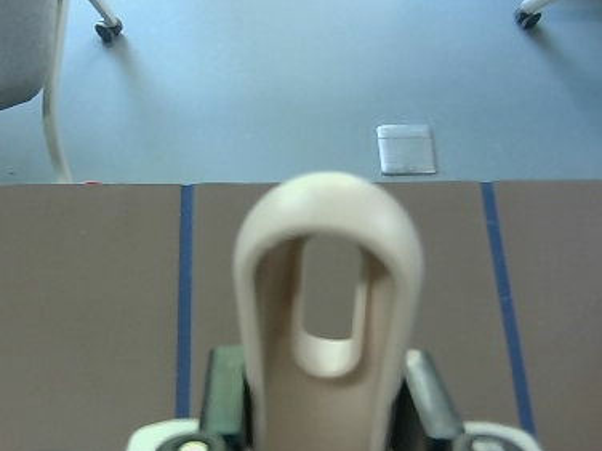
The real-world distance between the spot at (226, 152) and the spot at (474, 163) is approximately 48 centimeters.
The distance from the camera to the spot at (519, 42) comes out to 162 centimeters.
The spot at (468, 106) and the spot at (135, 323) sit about 113 centimeters from each other.
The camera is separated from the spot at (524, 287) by 56 centimeters.
